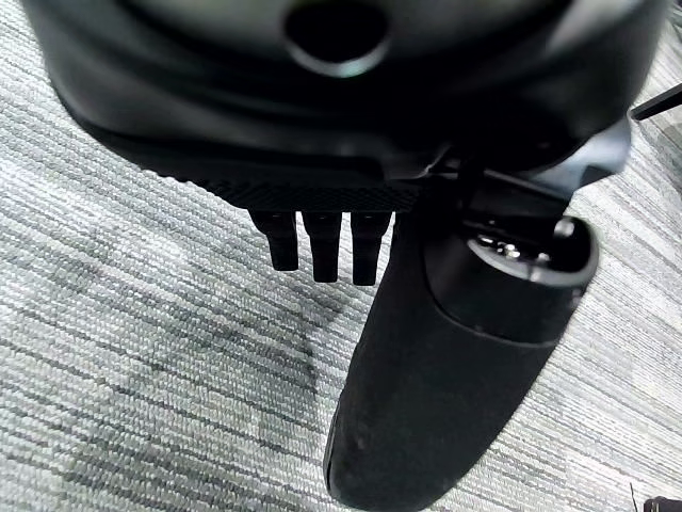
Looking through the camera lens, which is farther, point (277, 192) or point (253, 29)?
point (277, 192)

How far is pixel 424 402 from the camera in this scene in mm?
68

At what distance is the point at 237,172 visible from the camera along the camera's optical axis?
63 mm

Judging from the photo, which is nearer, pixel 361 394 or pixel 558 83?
pixel 558 83

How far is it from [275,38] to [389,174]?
0.091 ft

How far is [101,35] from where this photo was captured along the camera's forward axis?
43 mm

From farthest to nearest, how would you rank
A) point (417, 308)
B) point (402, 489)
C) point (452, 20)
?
point (402, 489) > point (417, 308) > point (452, 20)

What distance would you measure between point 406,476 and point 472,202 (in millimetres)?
69

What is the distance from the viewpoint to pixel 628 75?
0.046 meters

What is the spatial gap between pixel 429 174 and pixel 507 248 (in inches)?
0.76

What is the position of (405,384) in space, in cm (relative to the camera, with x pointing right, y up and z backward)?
(1.0, -2.4, -6.8)

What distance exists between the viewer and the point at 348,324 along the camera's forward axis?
21.6 centimetres

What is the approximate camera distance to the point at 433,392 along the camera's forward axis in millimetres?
66

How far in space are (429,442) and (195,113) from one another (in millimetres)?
79

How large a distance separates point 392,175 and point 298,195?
0.024 meters

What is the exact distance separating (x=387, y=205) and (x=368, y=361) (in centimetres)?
3.8

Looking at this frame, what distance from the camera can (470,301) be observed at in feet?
0.180

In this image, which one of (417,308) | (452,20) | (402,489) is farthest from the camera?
(402,489)

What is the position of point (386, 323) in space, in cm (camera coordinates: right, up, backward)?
(0.6, -1.2, -6.9)

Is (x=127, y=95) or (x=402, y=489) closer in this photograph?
(x=127, y=95)

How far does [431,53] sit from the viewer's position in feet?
0.143

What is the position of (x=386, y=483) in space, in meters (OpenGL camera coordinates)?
(0.008, -0.057, -0.086)

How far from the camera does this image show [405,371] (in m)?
0.067
